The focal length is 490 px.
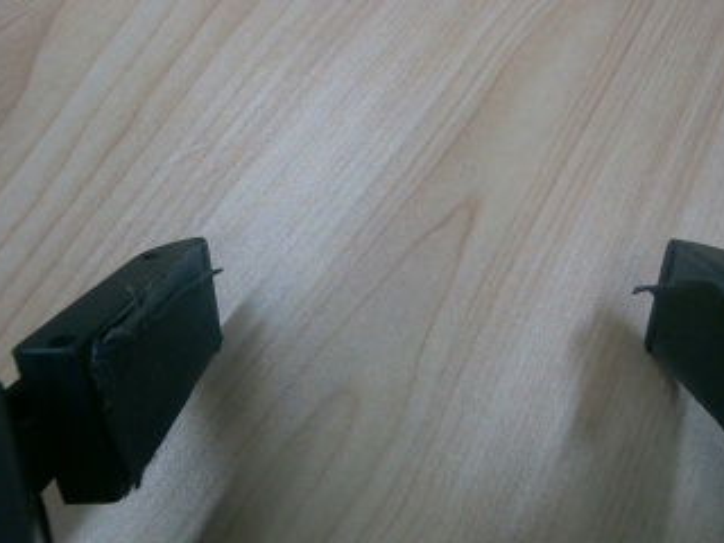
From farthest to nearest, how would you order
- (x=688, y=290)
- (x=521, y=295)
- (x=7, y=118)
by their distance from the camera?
(x=7, y=118)
(x=521, y=295)
(x=688, y=290)

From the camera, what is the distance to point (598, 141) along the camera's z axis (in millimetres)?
116

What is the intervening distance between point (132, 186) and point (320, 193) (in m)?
0.044

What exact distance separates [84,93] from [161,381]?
93 mm

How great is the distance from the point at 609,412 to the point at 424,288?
0.143ft

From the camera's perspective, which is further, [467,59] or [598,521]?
[467,59]

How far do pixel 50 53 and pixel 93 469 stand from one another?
0.398ft

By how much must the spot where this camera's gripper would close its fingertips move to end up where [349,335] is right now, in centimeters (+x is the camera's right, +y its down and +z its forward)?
(-2.0, 1.1, -1.1)

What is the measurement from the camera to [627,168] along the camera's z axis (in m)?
0.112

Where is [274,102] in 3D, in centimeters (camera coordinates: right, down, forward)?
(-2.2, -4.3, 12.6)

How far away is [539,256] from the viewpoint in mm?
105

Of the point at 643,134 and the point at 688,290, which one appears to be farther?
the point at 643,134

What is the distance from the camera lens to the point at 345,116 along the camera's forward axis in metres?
0.123

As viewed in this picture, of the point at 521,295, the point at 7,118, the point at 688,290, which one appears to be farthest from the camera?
the point at 7,118

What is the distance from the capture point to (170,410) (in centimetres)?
7.6

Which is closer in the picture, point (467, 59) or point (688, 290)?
point (688, 290)

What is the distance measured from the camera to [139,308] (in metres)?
0.069

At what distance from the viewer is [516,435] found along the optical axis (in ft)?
0.297

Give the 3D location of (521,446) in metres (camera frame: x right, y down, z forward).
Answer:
(0.030, 0.033, 0.090)

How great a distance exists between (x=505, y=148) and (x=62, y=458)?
10.4 centimetres

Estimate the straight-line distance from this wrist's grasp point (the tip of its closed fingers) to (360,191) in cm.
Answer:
2.7

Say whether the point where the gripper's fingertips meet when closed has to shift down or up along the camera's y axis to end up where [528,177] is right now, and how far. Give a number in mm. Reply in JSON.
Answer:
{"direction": "up", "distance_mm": 24}

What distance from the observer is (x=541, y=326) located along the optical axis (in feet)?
0.323

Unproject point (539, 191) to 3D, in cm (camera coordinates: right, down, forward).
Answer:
(4.1, -1.9, 11.1)

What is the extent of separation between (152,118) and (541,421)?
0.375ft

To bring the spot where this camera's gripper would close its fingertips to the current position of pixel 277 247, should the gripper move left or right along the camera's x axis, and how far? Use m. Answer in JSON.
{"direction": "left", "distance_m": 0.036}

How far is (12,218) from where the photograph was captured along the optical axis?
0.116m
